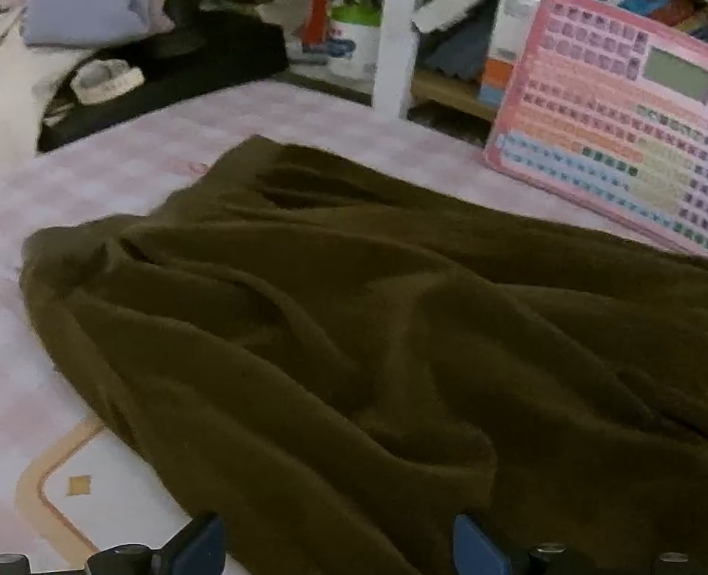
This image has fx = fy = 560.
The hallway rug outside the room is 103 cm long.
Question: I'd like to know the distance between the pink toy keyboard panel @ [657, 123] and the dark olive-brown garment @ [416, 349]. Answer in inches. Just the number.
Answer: 15.0

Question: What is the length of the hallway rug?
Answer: The hallway rug is 103 cm long.

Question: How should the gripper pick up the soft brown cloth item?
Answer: Pinch a fold gently and lift slowly.

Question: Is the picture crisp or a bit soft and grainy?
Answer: A bit soft and grainy.

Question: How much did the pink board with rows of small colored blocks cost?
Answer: Can't tell the price from a photo.

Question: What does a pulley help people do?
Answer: A pulley helps people lift loads by changing the direction of a pulling force.

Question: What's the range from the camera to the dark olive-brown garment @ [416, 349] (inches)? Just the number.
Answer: 10.9

